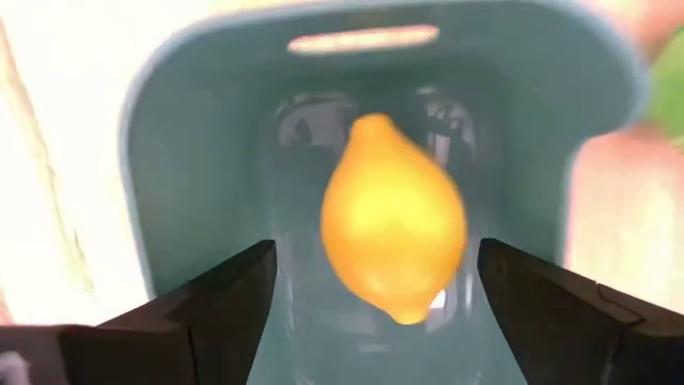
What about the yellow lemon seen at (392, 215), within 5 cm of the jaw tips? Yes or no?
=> yes
